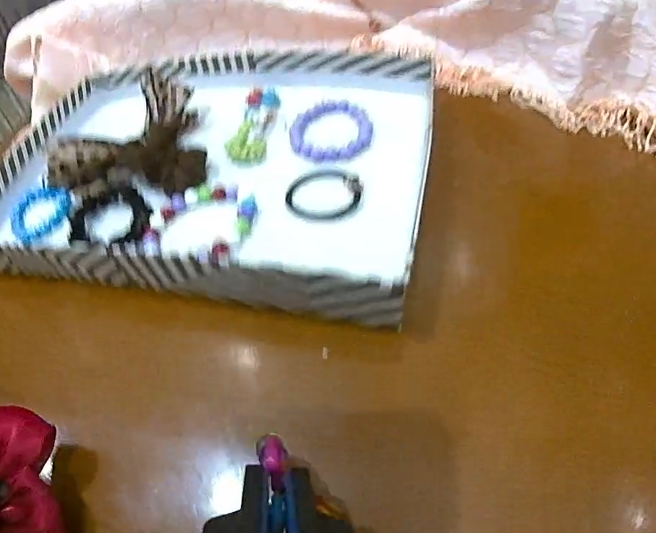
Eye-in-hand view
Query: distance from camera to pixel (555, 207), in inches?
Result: 10.1
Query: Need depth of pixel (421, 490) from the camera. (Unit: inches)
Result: 6.2
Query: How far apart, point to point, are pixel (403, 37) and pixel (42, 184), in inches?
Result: 13.9
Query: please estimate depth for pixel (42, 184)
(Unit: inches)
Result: 12.7
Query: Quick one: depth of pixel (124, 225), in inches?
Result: 10.8
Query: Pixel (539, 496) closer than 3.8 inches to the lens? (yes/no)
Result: no
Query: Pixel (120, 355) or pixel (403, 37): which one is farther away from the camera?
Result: pixel (403, 37)
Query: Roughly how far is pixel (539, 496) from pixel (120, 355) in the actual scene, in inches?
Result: 8.4
